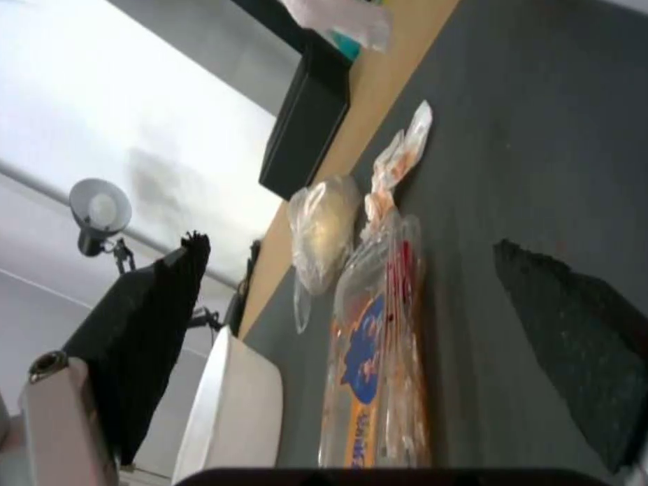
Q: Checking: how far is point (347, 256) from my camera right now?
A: Roughly 390 millimeters.
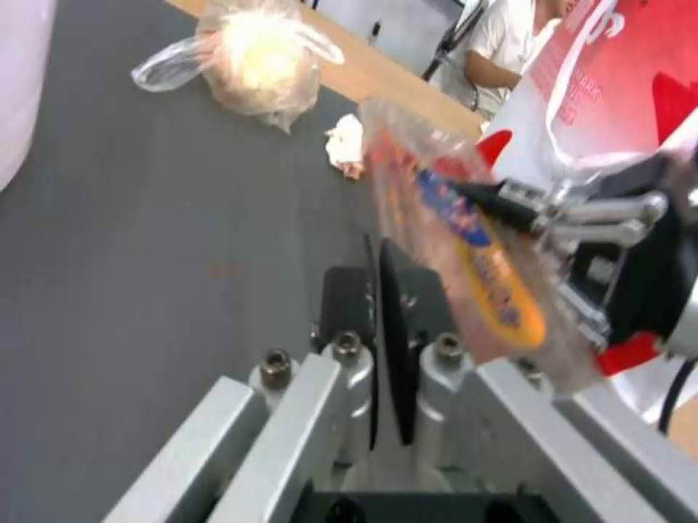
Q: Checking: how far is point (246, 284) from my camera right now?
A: Roughly 215 millimeters.
